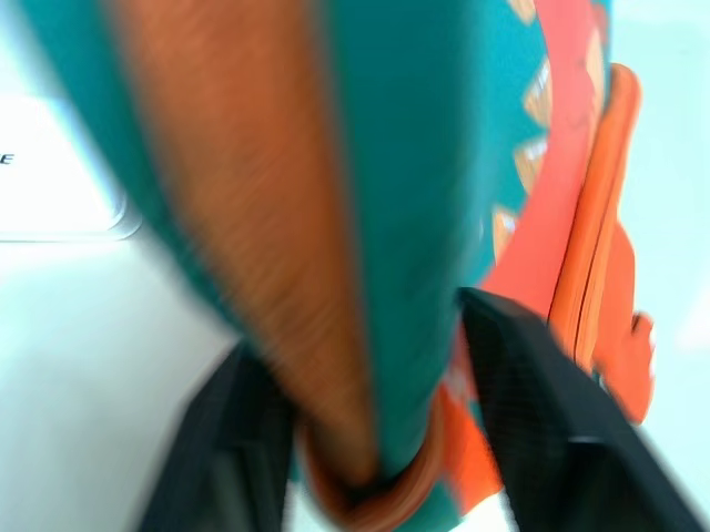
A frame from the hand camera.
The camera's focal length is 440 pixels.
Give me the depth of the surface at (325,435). About 2.9 inches
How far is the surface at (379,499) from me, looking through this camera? About 3.4 inches
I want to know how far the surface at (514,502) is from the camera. About 2.8 inches
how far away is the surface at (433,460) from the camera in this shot About 3.5 inches
